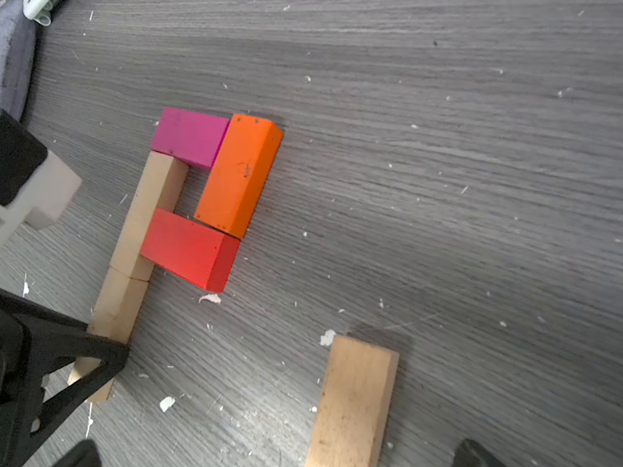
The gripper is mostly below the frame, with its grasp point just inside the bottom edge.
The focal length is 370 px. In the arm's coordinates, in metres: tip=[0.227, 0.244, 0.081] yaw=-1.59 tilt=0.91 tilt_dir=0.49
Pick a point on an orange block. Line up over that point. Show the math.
Orange block: at (238, 174)
Going straight down, the gripper lands at: (361, 429)
Offset right in the image ≈ -0.061 m
Offset up in the image ≈ 0.112 m
Image right, in the arm's axes = (cos(yaw), sin(yaw)) = (cos(-1.59), sin(-1.59)) = (-0.019, -1.000)
Image up, in the arm's axes = (-sin(yaw), cos(yaw)) = (1.000, -0.019)
Move = offset right × image right + offset up × image up = -0.061 × (-0.019, -1.000) + 0.112 × (1.000, -0.019) = (0.113, 0.059) m
Target = tip + move = (0.227, 0.244) + (0.113, 0.059) = (0.340, 0.303) m
Length of the move = √(0.113² + 0.059²) = 0.127 m
Already lined up (within 0.02 m)? 0.127 ≥ 0.02, so no
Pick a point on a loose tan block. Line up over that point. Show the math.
Loose tan block: at (346, 451)
Going straight down, the gripper lands at: (361, 429)
Offset right in the image ≈ -0.007 m
Offset up in the image ≈ -0.008 m
Image right, in the arm's axes = (cos(yaw), sin(yaw)) = (cos(-1.59), sin(-1.59)) = (-0.019, -1.000)
Image up, in the arm's axes = (-sin(yaw), cos(yaw)) = (1.000, -0.019)
Move = offset right × image right + offset up × image up = -0.007 × (-0.019, -1.000) + (-0.008) × (1.000, -0.019) = (-0.008, 0.007) m
Target = tip + move = (0.227, 0.244) + (-0.008, 0.007) = (0.219, 0.251) m
Length of the move = √((-0.008)² + 0.007²) = 0.011 m
Already lined up (within 0.02 m)? 0.011 < 0.02, so yes
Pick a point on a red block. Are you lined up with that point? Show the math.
Red block: at (190, 249)
Going straight down, the gripper lands at: (361, 429)
Offset right in the image ≈ -0.094 m
Offset up in the image ≈ 0.077 m
Image right, in the arm's axes = (cos(yaw), sin(yaw)) = (cos(-1.59), sin(-1.59)) = (-0.019, -1.000)
Image up, in the arm's axes = (-sin(yaw), cos(yaw)) = (1.000, -0.019)
Move = offset right × image right + offset up × image up = -0.094 × (-0.019, -1.000) + 0.077 × (1.000, -0.019) = (0.079, 0.093) m
Target = tip + move = (0.227, 0.244) + (0.079, 0.093) = (0.306, 0.337) m
Length of the move = √(0.079² + 0.093²) = 0.122 m
Lined up (within 0.02 m)? 0.122 ≥ 0.02, so no
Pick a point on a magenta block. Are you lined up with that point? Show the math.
Magenta block: at (190, 136)
Going straight down, the gripper lands at: (361, 429)
Offset right in the image ≈ -0.098 m
Offset up in the image ≈ 0.143 m
Image right, in the arm's axes = (cos(yaw), sin(yaw)) = (cos(-1.59), sin(-1.59)) = (-0.019, -1.000)
Image up, in the arm's axes = (-sin(yaw), cos(yaw)) = (1.000, -0.019)
Move = offset right × image right + offset up × image up = -0.098 × (-0.019, -1.000) + 0.143 × (1.000, -0.019) = (0.145, 0.095) m
Target = tip + move = (0.227, 0.244) + (0.145, 0.095) = (0.372, 0.339) m
Length of the move = √(0.145² + 0.095²) = 0.173 m
Lined up (within 0.02 m)? 0.173 ≥ 0.02, so no
